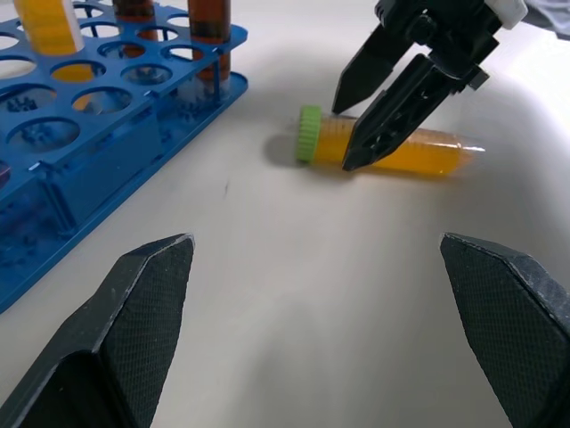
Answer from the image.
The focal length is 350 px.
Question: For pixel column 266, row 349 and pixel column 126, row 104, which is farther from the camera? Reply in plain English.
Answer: It would be pixel column 126, row 104.

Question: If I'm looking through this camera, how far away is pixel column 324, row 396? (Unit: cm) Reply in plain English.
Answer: It's about 13.0 centimeters away.

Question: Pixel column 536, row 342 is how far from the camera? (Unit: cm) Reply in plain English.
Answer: About 6.3 centimeters from the camera.

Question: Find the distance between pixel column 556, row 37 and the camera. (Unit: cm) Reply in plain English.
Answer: About 47.4 centimeters.

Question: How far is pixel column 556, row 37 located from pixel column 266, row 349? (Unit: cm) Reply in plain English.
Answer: About 58.3 centimeters, straight-line.

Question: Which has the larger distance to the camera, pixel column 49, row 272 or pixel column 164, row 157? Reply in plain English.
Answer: Probably pixel column 164, row 157.

